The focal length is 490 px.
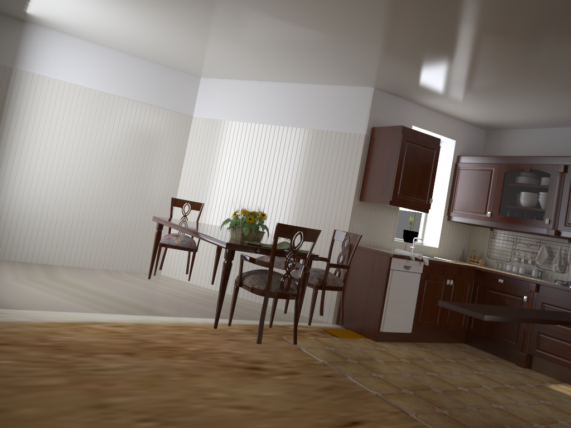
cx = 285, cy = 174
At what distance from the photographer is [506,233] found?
5599 millimetres

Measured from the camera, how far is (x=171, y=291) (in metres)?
5.07

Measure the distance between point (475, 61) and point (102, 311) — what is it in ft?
11.5

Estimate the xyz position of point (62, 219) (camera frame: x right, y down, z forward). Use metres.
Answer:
(-2.40, 0.48, 5.32)

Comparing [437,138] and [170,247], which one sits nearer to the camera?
[170,247]

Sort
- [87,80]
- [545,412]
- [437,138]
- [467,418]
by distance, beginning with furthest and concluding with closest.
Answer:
[87,80] > [437,138] > [545,412] > [467,418]

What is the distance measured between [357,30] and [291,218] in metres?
2.28

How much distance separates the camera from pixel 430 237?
584cm

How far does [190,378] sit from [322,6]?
8.25 ft

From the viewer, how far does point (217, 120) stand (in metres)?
5.88

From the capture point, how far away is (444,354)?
14.7 feet

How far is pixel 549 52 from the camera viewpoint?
345 centimetres

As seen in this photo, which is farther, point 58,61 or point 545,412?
point 58,61

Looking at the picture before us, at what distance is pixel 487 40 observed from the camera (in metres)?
3.45

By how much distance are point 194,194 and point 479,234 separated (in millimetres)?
3428

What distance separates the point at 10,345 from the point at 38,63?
3351mm

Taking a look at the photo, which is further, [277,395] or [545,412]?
[545,412]

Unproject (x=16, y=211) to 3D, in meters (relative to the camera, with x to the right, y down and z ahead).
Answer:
(-2.77, 0.38, 5.08)

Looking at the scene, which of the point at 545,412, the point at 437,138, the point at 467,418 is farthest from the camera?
the point at 437,138

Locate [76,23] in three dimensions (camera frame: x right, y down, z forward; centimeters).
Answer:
(-205, -148, 483)

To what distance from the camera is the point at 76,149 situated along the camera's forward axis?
536 cm

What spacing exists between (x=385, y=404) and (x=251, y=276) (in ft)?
3.65

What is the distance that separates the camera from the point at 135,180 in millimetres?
5711
